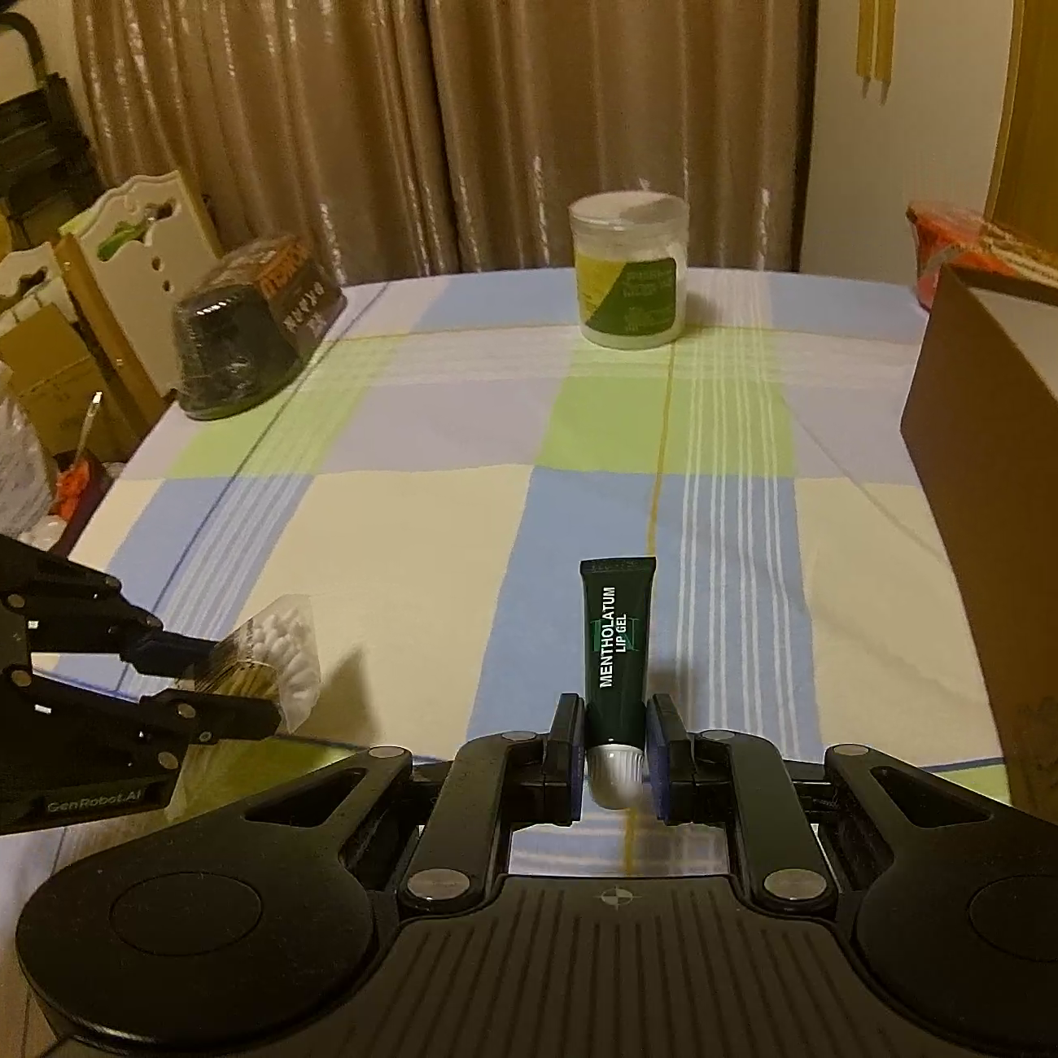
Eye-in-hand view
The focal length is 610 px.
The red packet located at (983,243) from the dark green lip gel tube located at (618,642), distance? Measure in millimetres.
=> I get 447 mm.
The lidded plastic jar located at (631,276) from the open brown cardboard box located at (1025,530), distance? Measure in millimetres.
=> I get 291 mm.
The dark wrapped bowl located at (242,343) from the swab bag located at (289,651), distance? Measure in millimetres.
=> I get 311 mm.
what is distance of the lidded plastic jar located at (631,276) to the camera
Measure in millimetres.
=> The camera is 376 mm from the lidded plastic jar located at (631,276).
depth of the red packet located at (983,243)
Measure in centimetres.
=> I'd estimate 36.4 cm.
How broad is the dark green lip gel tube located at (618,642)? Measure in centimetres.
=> 1.5 cm
